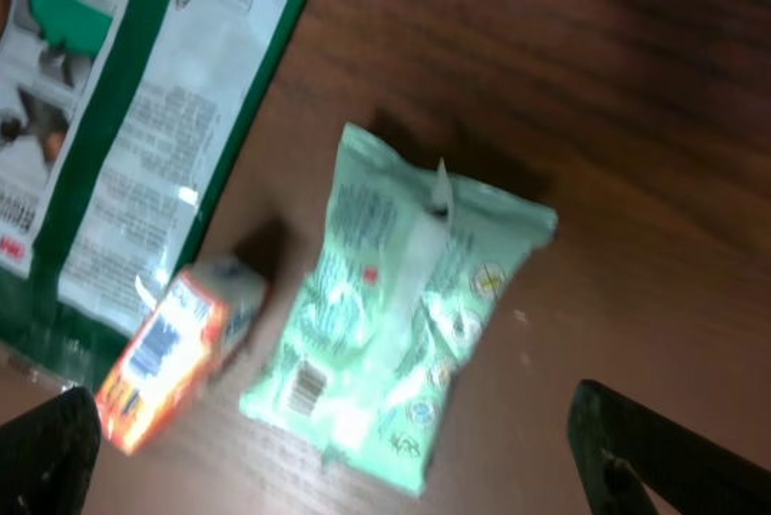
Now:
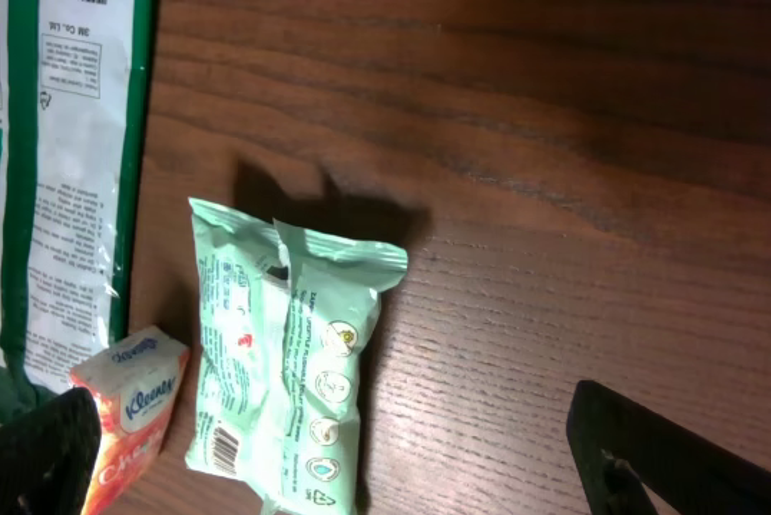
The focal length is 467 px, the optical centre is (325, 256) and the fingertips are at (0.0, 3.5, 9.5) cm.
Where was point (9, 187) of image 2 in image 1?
[102, 79]
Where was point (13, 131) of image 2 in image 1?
[128, 22]
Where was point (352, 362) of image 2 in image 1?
[489, 304]
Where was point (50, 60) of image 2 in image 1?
out of view
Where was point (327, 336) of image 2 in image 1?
[476, 275]
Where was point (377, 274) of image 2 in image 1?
[528, 230]
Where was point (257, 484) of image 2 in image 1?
[333, 425]
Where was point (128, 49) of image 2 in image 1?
out of view
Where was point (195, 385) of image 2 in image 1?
[279, 318]
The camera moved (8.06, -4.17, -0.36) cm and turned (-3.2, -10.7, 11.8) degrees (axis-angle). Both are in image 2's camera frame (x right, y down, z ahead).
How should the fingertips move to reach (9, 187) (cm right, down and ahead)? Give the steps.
In image 1: (102, 79)
Lens distortion: small
With the camera's turn undone = (102, 79) rotated by (3.2, 10.7, -11.8) degrees = (166, 101)
Disparity in x = 166 - 9 = 157 px
Pixels from centre = 166 - 325 = -159 px
Depth = (focal length · move right - pixels from centre · move ahead) / disparity = (467 · 8.06 - (-159) · (-0.36)) / 157 = (3764.02 - 57.24) / 157 = 3706.78 / 157 = 23.6 cm
Right of the camera ≈ -16.2 cm
Down from the camera ≈ -3.5 cm
Offset = (right, down, depth) - fingertips = (-16.2, -3.5, 23.6) - (0.0, 3.5, 9.5) = (-16.2, -7.0, 14.1) cm
Would closing now pinch that exact spot? no
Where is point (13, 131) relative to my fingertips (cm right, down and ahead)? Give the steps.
In image 1: (128, 22)
Lens distortion: small
With the camera's turn undone = (128, 22) rotated by (3.2, 10.7, -11.8) degrees = (177, 41)
Disparity in x = 177 - 13 = 164 px
Pixels from centre = 177 - 325 = -148 px
Depth = (focal length · move right - pixels from centre · move ahead) / disparity = (467 · 8.06 - (-148) · (-0.36)) / 164 = (3764.02 - 53.28) / 164 = 3710.74 / 164 = 22.6 cm
Right of the camera ≈ -15.3 cm
Down from the camera ≈ -6.1 cm
Offset = (right, down, depth) - fingertips = (-15.3, -6.1, 22.6) - (0.0, 3.5, 9.5) = (-15.3, -9.6, 13.1) cm
Would closing now pinch that exact spot? no
